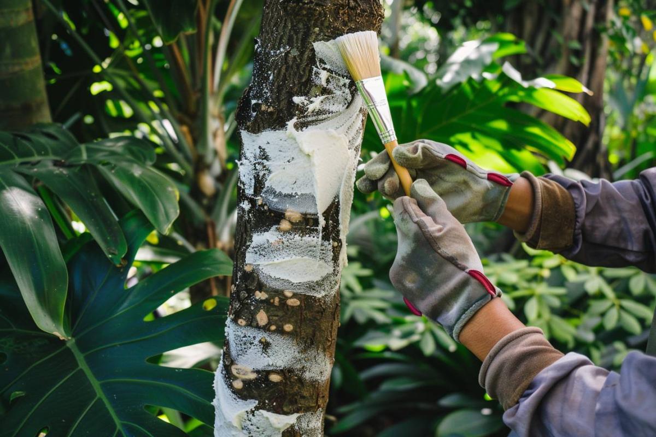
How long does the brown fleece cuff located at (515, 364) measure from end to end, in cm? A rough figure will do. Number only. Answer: 8
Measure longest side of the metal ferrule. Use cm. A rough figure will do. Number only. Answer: 7
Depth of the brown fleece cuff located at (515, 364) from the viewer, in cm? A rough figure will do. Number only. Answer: 83
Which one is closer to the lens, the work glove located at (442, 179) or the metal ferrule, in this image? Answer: metal ferrule
